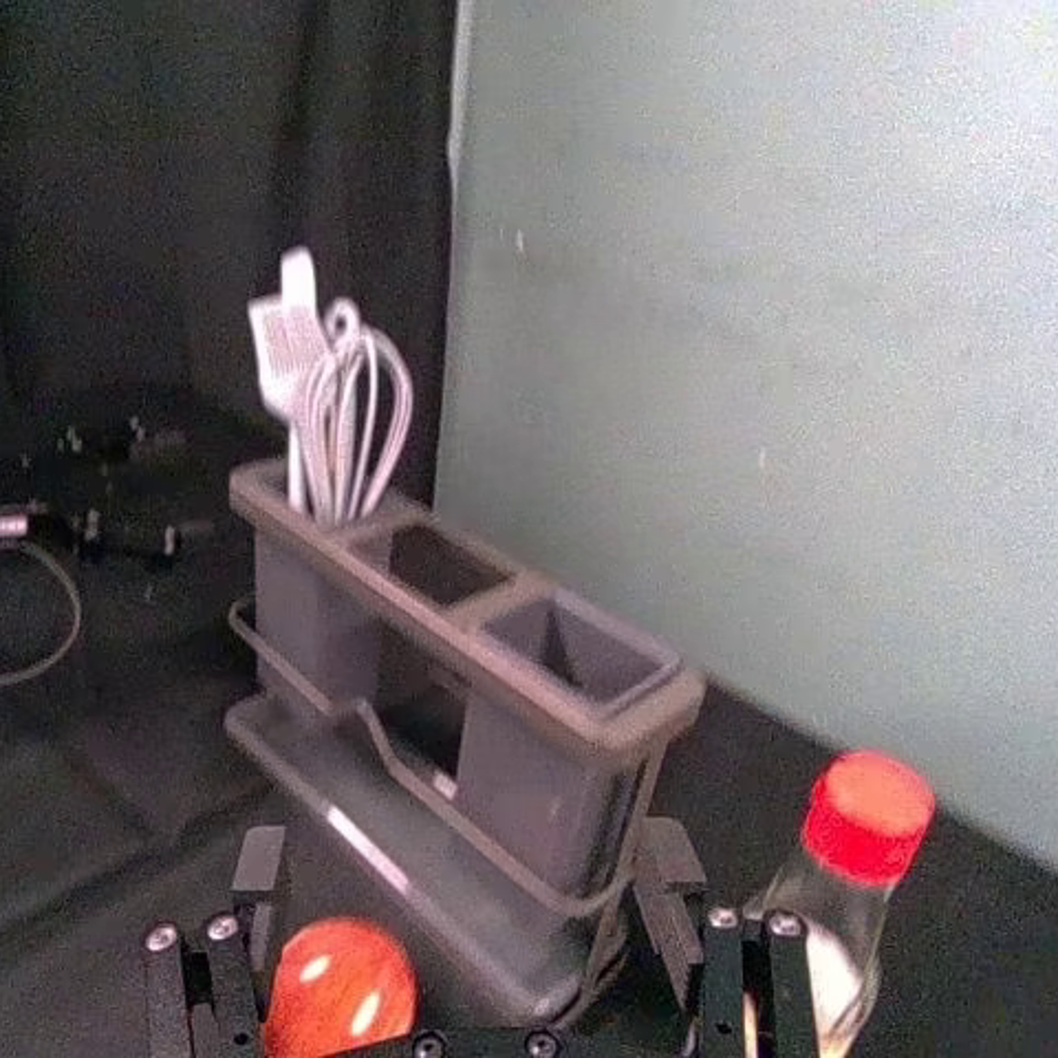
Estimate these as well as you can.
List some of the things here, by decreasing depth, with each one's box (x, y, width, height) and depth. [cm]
white cable: [293, 300, 121, 227]; 40.2 cm
red ball: [264, 917, 153, 141]; 33.3 cm
gray utensil holder: [227, 461, 476, 555]; 28.8 cm
bottle with red cap: [745, 752, 190, 306]; 24.3 cm

